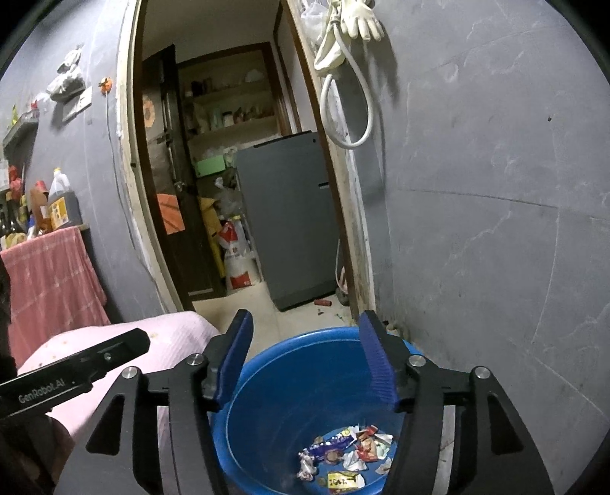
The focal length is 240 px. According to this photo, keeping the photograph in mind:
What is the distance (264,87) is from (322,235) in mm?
1520

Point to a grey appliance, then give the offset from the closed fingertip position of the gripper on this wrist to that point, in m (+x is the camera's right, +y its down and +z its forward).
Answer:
(289, 217), offset (-0.062, -0.209, 0.984)

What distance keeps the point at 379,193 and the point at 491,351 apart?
0.611 metres

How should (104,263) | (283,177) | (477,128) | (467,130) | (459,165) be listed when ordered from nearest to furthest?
1. (477,128)
2. (467,130)
3. (459,165)
4. (104,263)
5. (283,177)

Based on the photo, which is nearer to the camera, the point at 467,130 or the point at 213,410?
the point at 213,410

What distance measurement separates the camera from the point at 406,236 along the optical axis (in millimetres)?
708

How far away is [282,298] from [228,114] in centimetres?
161.4

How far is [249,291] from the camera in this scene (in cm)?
158.7

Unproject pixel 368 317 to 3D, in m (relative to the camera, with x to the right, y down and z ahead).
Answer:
(0.032, 0.031, 0.107)

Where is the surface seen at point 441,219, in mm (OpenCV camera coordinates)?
(355, -88, 520)

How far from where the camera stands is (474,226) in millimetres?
412

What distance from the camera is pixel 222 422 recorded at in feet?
0.722

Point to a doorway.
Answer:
[236, 171]

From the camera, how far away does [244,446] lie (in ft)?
0.743

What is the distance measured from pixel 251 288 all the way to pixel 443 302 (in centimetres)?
130.4

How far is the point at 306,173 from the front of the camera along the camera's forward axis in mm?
1085

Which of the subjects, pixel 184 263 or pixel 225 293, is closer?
pixel 184 263

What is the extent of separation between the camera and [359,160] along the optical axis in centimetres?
72.6

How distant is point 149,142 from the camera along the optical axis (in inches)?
49.03
